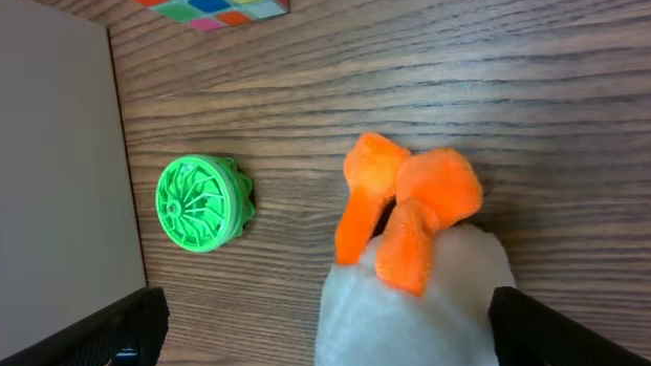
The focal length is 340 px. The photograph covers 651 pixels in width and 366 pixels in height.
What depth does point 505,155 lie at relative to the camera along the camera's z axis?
0.145 meters

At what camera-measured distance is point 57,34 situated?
18.5cm

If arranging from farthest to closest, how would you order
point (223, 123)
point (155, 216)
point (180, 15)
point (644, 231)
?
point (155, 216), point (223, 123), point (180, 15), point (644, 231)

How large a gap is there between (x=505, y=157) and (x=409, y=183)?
0.172ft

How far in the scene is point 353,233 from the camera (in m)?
0.133

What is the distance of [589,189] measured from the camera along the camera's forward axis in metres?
0.135

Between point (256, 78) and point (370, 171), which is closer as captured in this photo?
point (370, 171)

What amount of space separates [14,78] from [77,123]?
34mm

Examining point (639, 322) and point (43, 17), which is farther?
point (43, 17)

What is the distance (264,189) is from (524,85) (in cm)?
13.3

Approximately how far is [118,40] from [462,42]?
205 millimetres

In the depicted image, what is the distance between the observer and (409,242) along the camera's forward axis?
0.350 ft

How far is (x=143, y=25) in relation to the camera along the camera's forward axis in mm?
206

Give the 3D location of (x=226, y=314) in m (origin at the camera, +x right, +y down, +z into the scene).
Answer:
(-0.060, 0.080, 0.205)

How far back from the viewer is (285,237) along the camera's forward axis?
0.186m

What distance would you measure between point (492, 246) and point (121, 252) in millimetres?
208

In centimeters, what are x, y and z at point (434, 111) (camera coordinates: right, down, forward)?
(4.9, -3.2, 15.3)

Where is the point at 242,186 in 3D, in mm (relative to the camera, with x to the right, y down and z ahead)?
(-44, 2, 181)

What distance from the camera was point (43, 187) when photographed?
17.0 cm

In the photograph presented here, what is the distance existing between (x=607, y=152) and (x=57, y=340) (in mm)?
180

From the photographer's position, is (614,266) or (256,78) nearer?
(614,266)

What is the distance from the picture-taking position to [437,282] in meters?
0.102

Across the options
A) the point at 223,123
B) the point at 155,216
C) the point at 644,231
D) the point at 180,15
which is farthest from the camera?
the point at 155,216
